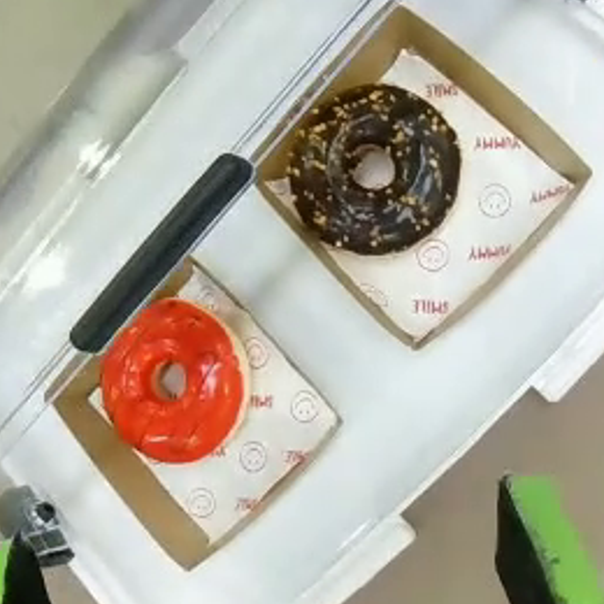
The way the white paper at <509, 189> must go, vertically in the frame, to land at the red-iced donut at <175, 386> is down.
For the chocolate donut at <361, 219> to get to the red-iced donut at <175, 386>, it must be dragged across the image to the left.
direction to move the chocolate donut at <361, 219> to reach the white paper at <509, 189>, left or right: right
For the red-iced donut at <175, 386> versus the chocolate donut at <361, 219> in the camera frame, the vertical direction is down.
